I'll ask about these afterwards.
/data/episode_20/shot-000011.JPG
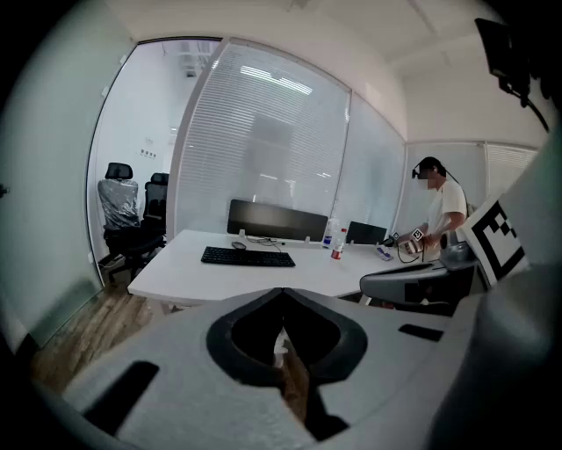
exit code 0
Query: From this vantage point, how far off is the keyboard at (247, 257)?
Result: 60.3 cm
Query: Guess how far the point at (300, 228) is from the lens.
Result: 105.5 cm
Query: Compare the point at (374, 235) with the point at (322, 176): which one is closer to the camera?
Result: The point at (322, 176)
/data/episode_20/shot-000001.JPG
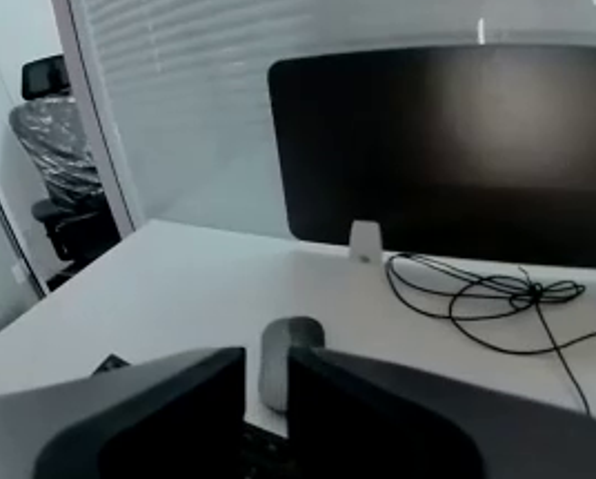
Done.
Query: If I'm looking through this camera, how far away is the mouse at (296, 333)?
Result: 33.1 cm
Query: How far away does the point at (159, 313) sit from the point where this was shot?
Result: 38.7 cm
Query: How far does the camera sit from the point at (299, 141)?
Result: 38.0 cm
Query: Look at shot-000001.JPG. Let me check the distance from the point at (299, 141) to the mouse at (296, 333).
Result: 21.1 cm
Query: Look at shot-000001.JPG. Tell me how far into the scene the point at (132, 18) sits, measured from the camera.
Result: 41.0 cm
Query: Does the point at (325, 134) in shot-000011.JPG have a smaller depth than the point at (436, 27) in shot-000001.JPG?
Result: No
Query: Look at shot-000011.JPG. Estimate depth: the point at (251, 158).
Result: 83.7 cm
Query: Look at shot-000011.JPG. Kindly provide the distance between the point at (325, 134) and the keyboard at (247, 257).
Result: 111.8 cm
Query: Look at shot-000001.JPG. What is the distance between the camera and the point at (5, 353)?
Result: 32.5 cm
